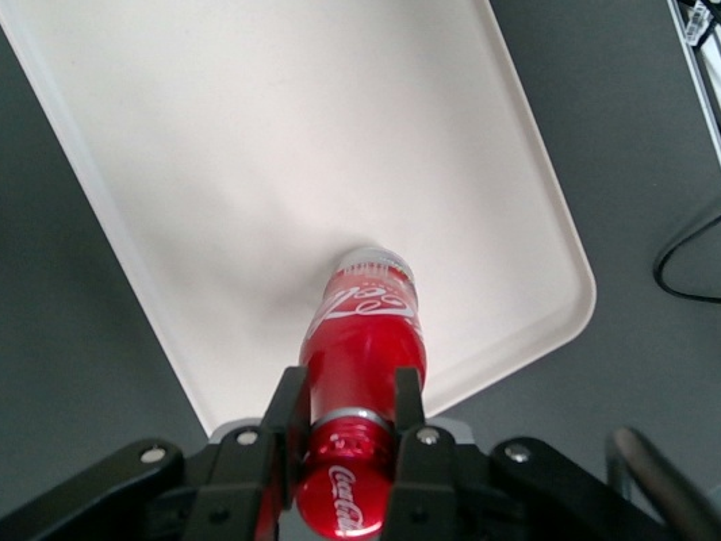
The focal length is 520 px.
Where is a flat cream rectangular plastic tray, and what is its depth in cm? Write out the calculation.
Pixel: (208, 95)
Endpoints: (88, 198), (502, 37)
Span in the image = √((502 - 88)² + (198 - 37)²) = 444 px
Real span ≈ 25.7 cm
Distance = focal length × real span / span in the image = 520 × 25.7 / 444 = 30.1 cm
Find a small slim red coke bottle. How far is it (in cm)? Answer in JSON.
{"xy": [357, 419], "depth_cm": 13.2}
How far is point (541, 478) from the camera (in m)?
0.093
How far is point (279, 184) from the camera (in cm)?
30.1
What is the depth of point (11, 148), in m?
0.271
